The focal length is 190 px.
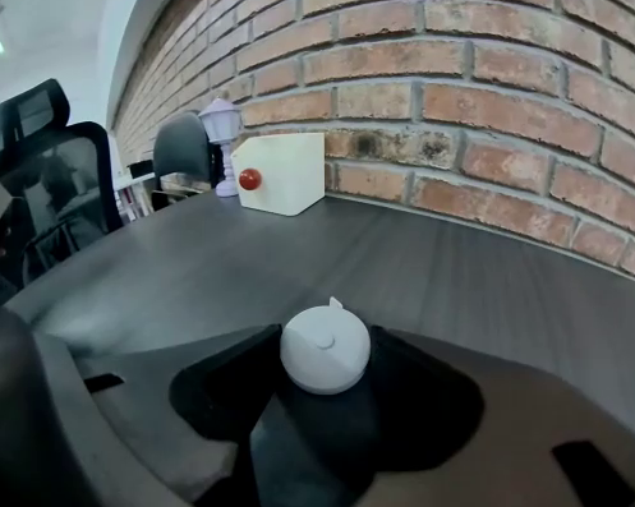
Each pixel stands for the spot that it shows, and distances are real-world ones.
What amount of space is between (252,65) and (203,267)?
0.383 m

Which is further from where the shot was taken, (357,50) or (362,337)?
(357,50)

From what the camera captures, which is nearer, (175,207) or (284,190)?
(284,190)

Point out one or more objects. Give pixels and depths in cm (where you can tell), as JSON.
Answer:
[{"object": "box", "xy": [283, 170], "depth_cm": 22.7}, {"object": "nub", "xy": [330, 304]}, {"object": "tape measure", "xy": [325, 346], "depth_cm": 9.8}]

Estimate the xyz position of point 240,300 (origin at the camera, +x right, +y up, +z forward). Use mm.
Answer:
(-62, -39, 151)

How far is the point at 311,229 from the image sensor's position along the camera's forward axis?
23.5cm

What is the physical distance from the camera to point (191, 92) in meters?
0.398

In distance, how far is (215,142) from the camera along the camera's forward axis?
305mm

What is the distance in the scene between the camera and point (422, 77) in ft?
0.512

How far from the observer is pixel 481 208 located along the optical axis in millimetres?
201

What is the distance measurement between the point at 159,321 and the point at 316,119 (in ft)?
1.073

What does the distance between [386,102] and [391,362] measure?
279mm

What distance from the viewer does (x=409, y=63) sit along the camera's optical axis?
15.3cm

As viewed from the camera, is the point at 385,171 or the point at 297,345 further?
the point at 385,171

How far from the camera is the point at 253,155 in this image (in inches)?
9.49

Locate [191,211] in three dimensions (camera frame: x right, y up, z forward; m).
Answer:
(-0.230, 0.071, 0.311)

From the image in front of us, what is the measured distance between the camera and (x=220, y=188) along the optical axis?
359 mm

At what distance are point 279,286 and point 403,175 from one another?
0.219 m
